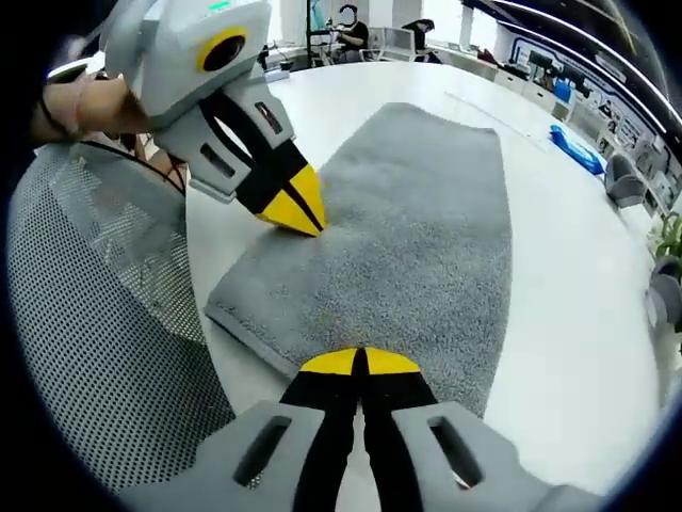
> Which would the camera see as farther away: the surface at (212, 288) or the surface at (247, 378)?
The surface at (212, 288)
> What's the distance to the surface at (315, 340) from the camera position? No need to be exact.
12 cm
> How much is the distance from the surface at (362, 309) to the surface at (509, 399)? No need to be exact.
12 cm
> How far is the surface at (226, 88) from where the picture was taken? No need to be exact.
10 cm
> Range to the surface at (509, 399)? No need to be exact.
10 cm
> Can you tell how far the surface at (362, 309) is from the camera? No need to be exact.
13 cm
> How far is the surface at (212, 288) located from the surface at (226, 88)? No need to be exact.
14 cm
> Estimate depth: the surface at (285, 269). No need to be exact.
15 cm
